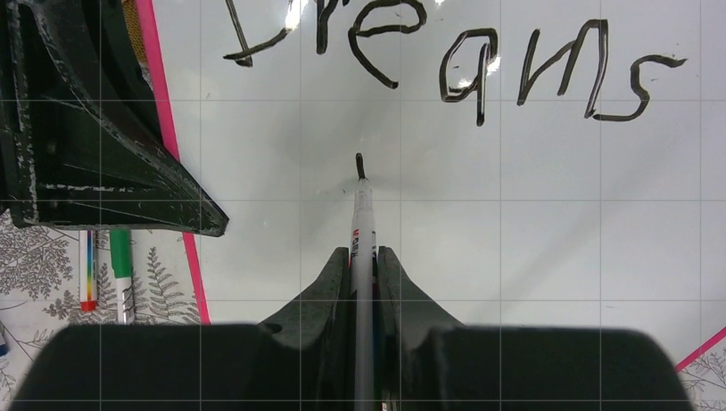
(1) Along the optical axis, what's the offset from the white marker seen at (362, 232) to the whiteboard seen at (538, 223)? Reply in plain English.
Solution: Around 2.0 inches deeper.
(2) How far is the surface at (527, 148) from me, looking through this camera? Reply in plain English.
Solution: Estimated at 6.8 inches.
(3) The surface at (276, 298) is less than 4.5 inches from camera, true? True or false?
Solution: false
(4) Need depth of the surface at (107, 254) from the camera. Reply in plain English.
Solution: 11.6 inches from the camera.
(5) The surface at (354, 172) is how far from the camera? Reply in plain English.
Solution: About 7.3 inches from the camera.
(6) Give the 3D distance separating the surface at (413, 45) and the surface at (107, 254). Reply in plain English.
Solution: ~10.9 inches
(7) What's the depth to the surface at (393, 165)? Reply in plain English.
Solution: Estimated at 7.1 inches.
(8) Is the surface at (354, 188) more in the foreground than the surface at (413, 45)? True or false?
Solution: false
